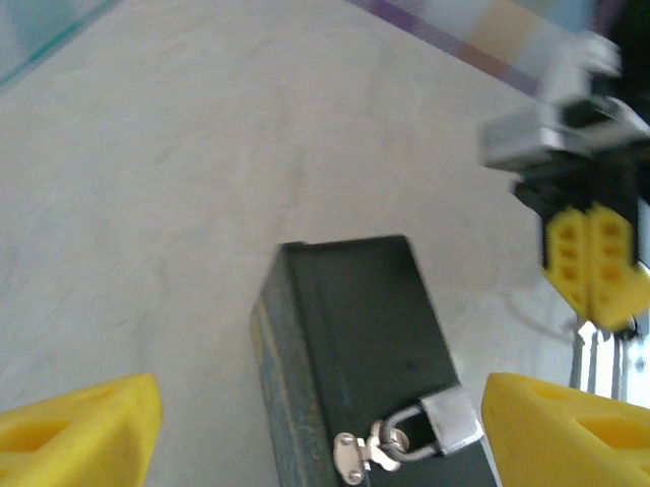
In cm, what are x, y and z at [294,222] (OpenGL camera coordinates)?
(-2.8, 2.5, -44.7)

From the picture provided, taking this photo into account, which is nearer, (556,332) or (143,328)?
(143,328)

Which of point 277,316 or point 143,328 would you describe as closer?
point 277,316

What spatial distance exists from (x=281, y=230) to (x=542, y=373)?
32.9cm

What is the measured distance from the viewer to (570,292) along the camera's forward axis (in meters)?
0.23

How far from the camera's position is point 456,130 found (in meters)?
0.57

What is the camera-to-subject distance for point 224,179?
45.2cm

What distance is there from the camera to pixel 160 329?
0.37 metres

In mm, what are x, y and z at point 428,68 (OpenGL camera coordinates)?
(170, 275, -618)

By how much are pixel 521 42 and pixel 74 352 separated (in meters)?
0.77

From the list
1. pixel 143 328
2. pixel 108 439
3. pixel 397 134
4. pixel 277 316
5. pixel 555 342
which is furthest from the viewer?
pixel 397 134

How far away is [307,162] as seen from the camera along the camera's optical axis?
0.49 meters

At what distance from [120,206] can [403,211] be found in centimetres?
31.8

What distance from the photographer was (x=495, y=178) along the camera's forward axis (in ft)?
1.80

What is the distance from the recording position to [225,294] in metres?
0.40

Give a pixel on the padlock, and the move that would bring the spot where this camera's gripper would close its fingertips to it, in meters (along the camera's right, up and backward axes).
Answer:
(447,424), offset (0.064, -0.055, -0.107)

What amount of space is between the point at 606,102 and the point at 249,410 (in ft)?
1.11

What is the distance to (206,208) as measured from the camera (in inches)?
16.94
